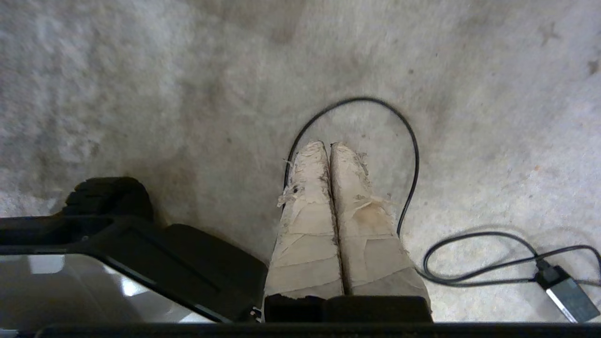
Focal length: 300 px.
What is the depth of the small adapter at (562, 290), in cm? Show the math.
Physical span ≈ 4.7 cm
Opposite edges: (552, 300), (575, 281)
Span in the image = √((575 - 552)² + (300 - 281)²) = 30 px
Depth = focal length · physical span / span in the image = 300 · 4.7 / 30 = 47.0 cm
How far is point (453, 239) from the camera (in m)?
0.504
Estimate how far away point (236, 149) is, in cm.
48.3
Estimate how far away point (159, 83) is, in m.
0.459
